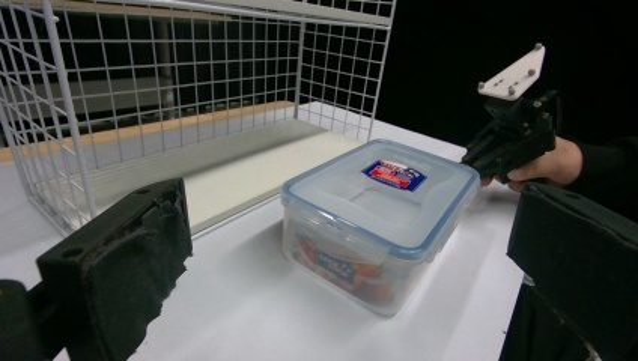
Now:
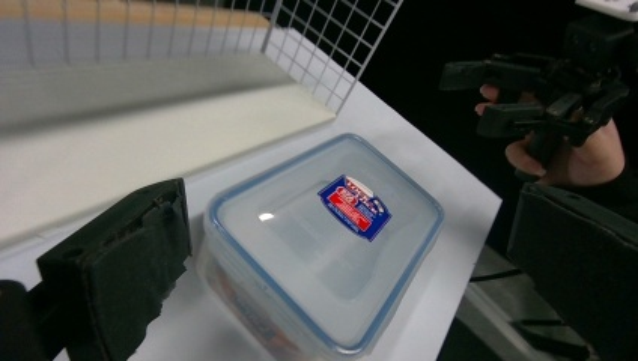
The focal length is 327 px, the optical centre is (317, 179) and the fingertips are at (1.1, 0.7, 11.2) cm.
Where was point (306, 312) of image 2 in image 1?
[370, 232]
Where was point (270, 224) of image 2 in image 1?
[329, 191]
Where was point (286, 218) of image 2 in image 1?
[341, 187]
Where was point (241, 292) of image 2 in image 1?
[320, 242]
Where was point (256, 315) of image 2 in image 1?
[337, 260]
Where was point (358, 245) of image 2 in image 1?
[404, 195]
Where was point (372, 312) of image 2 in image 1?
[427, 229]
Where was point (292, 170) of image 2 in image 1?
[338, 162]
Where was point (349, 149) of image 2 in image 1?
[380, 147]
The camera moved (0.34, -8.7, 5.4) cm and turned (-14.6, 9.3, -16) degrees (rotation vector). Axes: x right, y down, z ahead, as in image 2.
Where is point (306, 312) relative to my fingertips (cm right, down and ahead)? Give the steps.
Match in image 1: (370, 232)
Lens distortion: small
Corrected for the turn = (370, 232) rotated by (14.6, -9.3, 16) degrees = (312, 154)
Shift in y = 154 - 312 = -158 px
Pixels from centre = 154 - 179 = -25 px
Depth = (focal length * move down - pixels from centre * move ahead) / shift = (327 * (-8.7) - (-25) * 5.4) / (-158) = (-2844.9 - (-135)) / (-158) = -2709.9 / (-158) = 17.2 cm
Right of the camera = (x - centre x) * depth / focal length = (306 - 317) * 17.2 / 327 = -0.6 cm
Down from the camera = (y - centre y) * depth / focal length = (312 - 179) * 17.2 / 327 = 7.0 cm
From the fingertips = (right, down, depth) - fingertips = (-0.6, 7.0, 17.2) - (1.1, 0.7, 11.2) = (-1.7, 6.3, 6.0) cm
If I closed now, would that point be between the fingertips? no
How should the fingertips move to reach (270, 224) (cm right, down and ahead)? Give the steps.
Match in image 1: (329, 191)
Lens distortion: small
Corrected for the turn = (329, 191) rotated by (14.6, -9.3, 16) degrees = (284, 103)
Shift in y = 103 - 224 = -121 px
Pixels from centre = 103 - 179 = -76 px
Depth = (focal length * move down - pixels from centre * move ahead) / shift = (327 * (-8.7) - (-76) * 5.4) / (-121) = (-2844.9 - (-410.4)) / (-121) = -2434.5 / (-121) = 20.1 cm
Right of the camera = (x - centre x) * depth / focal length = (270 - 317) * 20.1 / 327 = -2.9 cm
Down from the camera = (y - centre y) * depth / focal length = (224 - 179) * 20.1 / 327 = 2.8 cm
From the fingertips = (right, down, depth) - fingertips = (-2.9, 2.8, 20.1) - (1.1, 0.7, 11.2) = (-4.0, 2.1, 8.9) cm
If I closed now, would that point be between the fingertips? no
